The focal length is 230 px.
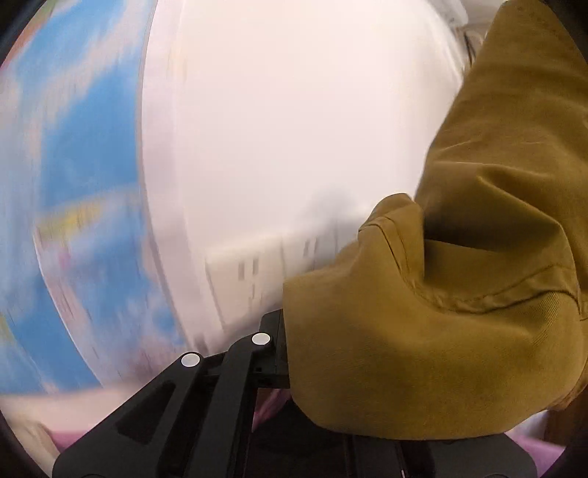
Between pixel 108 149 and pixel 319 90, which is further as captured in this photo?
pixel 319 90

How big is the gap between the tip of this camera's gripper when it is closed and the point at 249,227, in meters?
0.13

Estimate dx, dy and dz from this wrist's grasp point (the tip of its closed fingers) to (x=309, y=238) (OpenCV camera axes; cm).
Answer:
(2.2, -3.5, 16.9)

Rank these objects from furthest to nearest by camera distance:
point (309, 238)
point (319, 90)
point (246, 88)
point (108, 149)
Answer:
1. point (309, 238)
2. point (319, 90)
3. point (246, 88)
4. point (108, 149)

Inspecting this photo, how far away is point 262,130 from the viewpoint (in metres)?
0.21

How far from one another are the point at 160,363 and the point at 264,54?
362mm

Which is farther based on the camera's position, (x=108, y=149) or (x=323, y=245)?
(x=323, y=245)

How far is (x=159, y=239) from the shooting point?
0.18 m

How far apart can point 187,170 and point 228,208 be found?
2.31 inches

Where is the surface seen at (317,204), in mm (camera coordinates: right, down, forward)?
(32, -44, 292)

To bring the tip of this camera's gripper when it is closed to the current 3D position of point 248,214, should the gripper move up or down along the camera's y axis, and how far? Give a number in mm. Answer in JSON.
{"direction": "up", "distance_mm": 60}

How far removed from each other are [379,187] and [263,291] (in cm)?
25.6

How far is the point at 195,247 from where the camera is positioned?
0.685 ft

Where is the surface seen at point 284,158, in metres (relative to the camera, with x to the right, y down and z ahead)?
(-0.009, -0.087, 0.238)

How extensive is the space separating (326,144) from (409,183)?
0.854ft

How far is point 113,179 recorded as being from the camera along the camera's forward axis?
136 millimetres

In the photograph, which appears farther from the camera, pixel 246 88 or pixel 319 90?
pixel 319 90

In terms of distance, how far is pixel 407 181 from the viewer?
1.377 feet

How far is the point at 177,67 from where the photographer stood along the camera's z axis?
136mm

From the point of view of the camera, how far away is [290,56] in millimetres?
186

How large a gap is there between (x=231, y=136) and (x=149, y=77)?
0.10 meters

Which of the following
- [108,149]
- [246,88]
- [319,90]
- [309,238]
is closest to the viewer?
[108,149]

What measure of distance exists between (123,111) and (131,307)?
7.13 inches

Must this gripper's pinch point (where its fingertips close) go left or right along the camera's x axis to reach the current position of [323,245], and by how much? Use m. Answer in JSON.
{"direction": "right", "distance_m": 0.042}

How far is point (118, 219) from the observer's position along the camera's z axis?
0.14 meters

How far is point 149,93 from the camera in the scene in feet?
0.44

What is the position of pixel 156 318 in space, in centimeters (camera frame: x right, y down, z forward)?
(-14.3, 8.4, 19.8)
